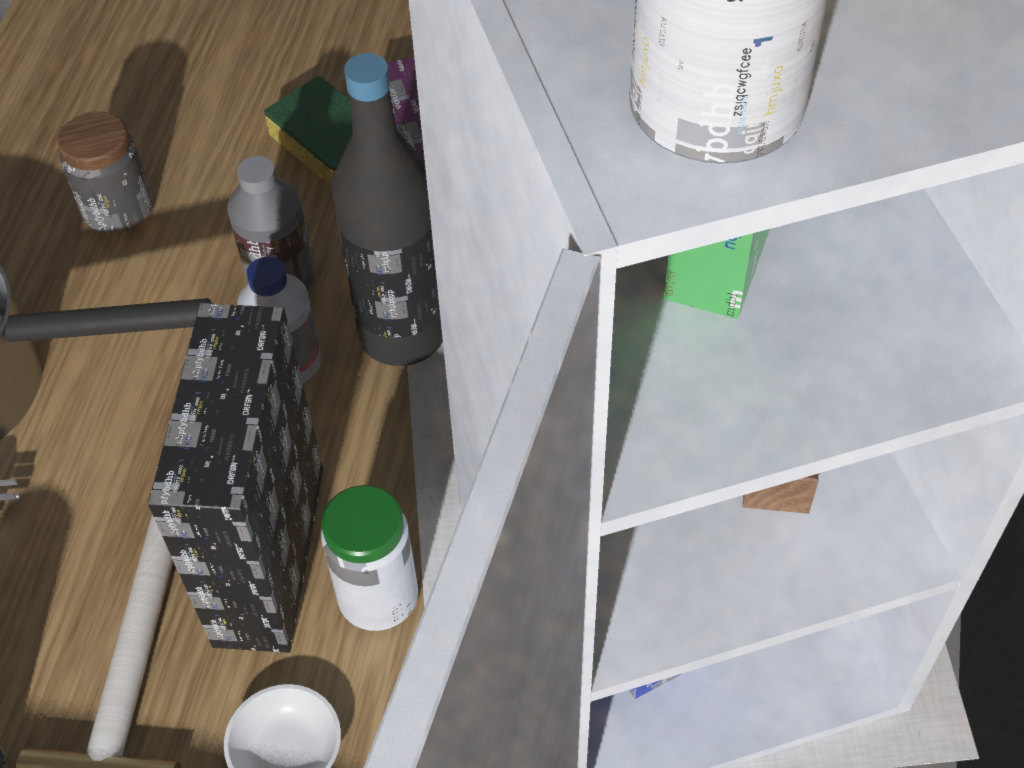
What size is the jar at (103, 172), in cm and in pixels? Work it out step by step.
True size ≈ 10.8 cm
Edge pixels: (84, 113), (123, 230)
Size in pixels = √((123 - 84)² + (230 - 113)²) = 123 px
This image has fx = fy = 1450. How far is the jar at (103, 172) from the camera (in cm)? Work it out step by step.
Distance = focal length · true size / size in pixels = 1450 · 10.8 / 123 = 127.3 cm
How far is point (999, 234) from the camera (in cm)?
72.4
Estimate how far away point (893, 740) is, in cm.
103.4
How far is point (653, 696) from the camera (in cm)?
104.3
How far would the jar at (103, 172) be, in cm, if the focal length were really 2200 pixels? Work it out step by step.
Distance = focal length · true size / size in pixels = 2200 · 10.8 / 123 = 193.2 cm
